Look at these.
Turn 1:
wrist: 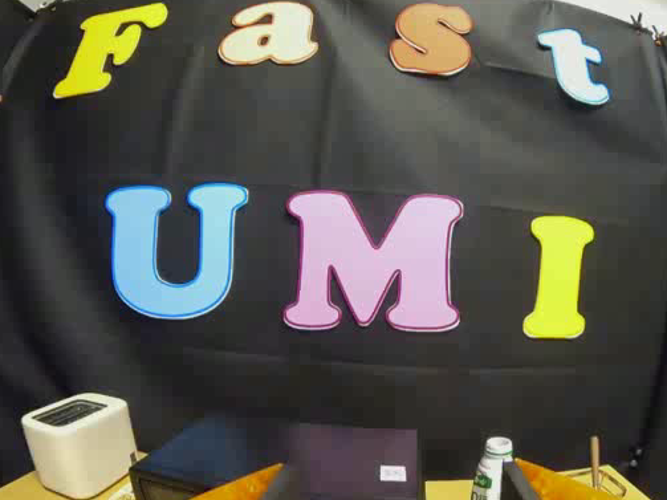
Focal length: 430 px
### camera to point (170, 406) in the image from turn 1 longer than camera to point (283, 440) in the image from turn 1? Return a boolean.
true

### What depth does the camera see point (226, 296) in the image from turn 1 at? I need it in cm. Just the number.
85.4

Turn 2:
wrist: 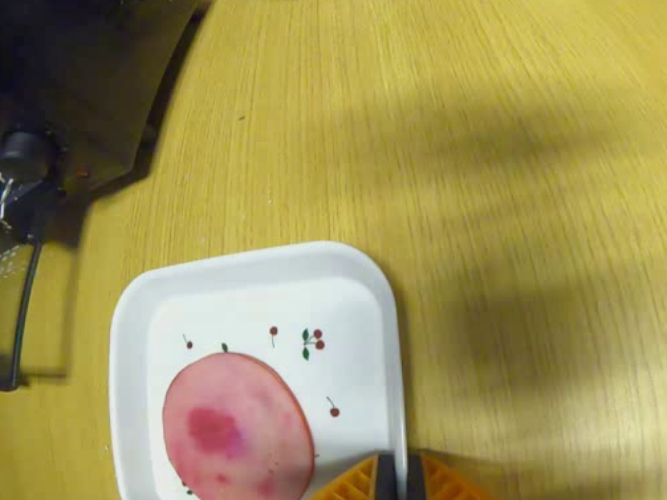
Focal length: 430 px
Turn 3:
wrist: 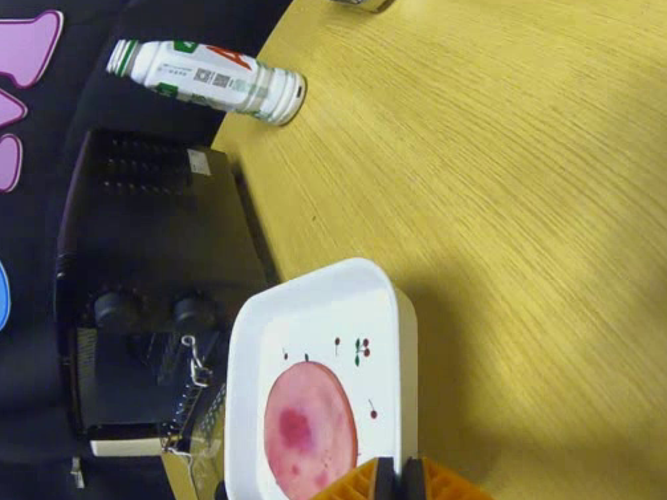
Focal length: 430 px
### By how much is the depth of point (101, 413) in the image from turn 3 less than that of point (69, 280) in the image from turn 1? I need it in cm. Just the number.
41.8

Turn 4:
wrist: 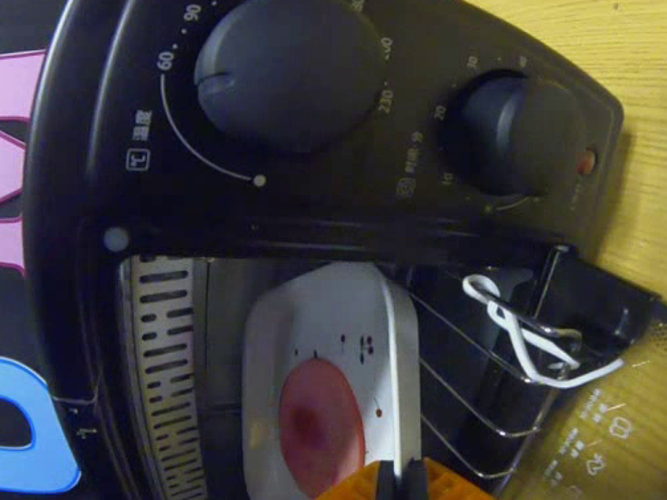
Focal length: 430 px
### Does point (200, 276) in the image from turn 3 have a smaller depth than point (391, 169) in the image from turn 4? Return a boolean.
false

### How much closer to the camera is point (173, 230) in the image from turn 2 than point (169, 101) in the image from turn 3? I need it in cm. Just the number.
41.4

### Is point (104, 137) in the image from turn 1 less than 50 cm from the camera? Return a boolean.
false

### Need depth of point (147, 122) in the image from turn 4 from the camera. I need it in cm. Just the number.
7.5

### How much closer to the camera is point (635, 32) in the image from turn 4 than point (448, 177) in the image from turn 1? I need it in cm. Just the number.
74.5

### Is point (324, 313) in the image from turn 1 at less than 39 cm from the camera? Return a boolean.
false

